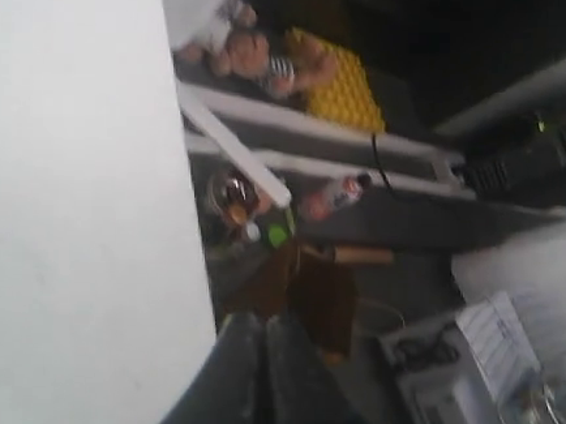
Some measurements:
<question>how far away is the spot at pixel (412, 69) from the camera in this shot
[metres]</question>
<answer>2.25</answer>
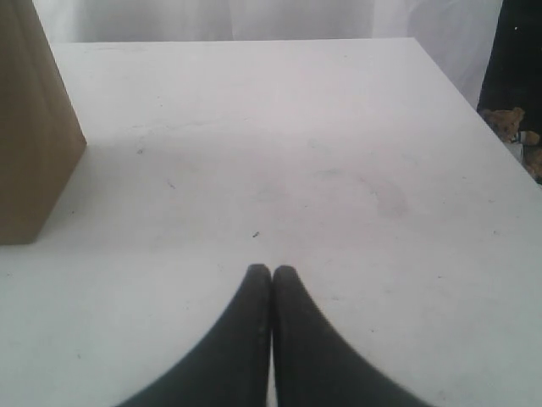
<question>how far away is the spot at pixel (345, 190) from the camera in this shot
[metres]</question>
<answer>0.39</answer>
